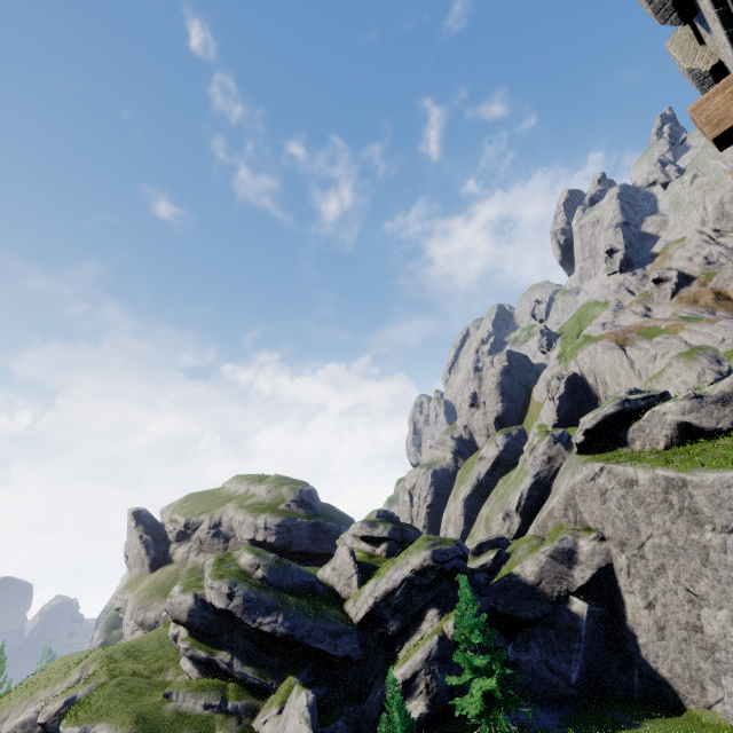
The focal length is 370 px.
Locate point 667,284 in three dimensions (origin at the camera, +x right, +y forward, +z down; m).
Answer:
(55.63, 67.81, -15.15)

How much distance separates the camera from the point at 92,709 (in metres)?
27.9

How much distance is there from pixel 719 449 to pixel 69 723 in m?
53.3

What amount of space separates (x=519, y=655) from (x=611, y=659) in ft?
25.0

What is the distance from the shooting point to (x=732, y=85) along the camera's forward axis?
3.59 m

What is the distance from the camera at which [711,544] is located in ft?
82.0

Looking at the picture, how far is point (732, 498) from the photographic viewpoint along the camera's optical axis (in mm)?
23953

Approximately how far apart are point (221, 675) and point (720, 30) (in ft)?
148

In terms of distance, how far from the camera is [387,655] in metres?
31.3

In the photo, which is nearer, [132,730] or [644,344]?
[132,730]

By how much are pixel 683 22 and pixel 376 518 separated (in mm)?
45358

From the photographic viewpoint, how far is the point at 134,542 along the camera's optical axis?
62844 mm

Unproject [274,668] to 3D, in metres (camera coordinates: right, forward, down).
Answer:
(-7.88, 31.31, 25.78)

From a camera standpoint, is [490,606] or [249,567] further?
[249,567]

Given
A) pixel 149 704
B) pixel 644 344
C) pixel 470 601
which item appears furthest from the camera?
pixel 644 344

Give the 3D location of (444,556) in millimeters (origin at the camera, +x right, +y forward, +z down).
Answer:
(6837, 31938, 16518)

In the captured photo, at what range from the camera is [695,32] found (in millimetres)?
9188

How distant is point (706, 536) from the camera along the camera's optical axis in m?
25.4

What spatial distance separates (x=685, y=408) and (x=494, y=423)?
45703 millimetres

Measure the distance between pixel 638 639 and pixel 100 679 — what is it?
48.2 m

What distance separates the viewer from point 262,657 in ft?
104

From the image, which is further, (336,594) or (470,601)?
(336,594)

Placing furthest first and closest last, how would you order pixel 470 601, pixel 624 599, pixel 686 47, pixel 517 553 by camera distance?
1. pixel 517 553
2. pixel 624 599
3. pixel 470 601
4. pixel 686 47
